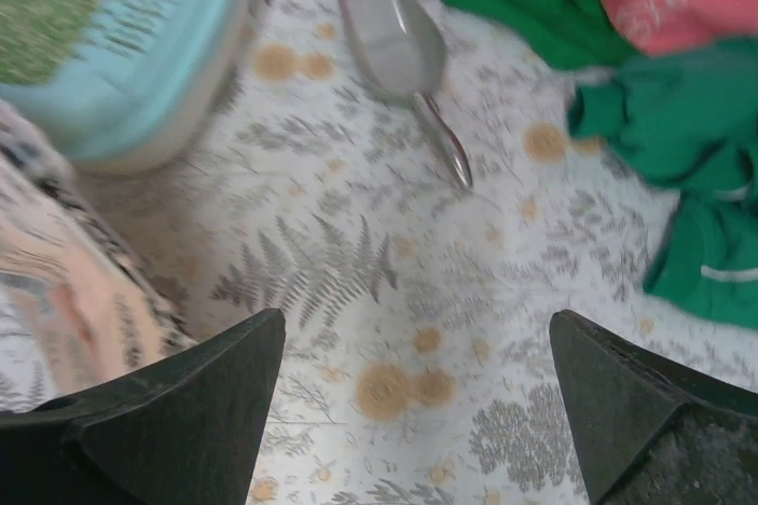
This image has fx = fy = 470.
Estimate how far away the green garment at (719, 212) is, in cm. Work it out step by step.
True size ≈ 23.1 cm
Endpoints: (719, 41), (719, 321)
Size in pixels = 321 − 41 = 280 px
Depth = focal length × true size ÷ size in pixels = 470 × 23.1 ÷ 280 = 38.8 cm
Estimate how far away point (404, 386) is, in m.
0.381
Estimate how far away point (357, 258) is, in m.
0.400
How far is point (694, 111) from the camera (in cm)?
35.4
